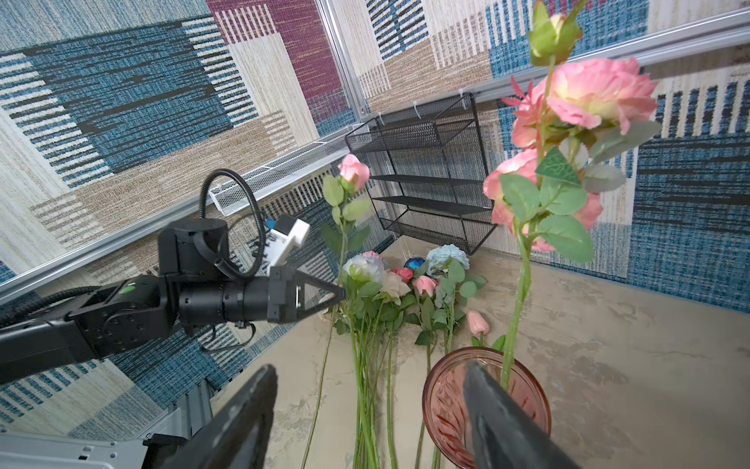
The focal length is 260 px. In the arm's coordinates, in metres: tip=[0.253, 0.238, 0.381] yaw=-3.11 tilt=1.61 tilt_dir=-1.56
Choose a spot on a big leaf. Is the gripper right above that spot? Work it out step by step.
Big leaf: at (563, 231)
Going straight down, the gripper lands: below the picture
Error right in the picture: about 0.120 m
Error up in the picture: about 0.086 m
Picture right, in the arm's axes = (cos(yaw), sin(yaw)) = (cos(-3.11), sin(-3.11)) = (-1.000, -0.032)
Picture up, in the arm's axes = (-sin(yaw), cos(yaw)) = (0.032, -1.000)
Move = error right * picture right + error up * picture up = 0.120 * (-1.000, -0.032) + 0.086 * (0.032, -1.000) = (-0.117, -0.090) m
Target = tip + move = (0.253, 0.238) + (-0.117, -0.090) = (0.136, 0.148) m
Distance to move = sqrt((-0.117)^2 + (-0.090)^2) = 0.148 m
Lined up (within 0.02 m)? 0.148 >= 0.02, so no
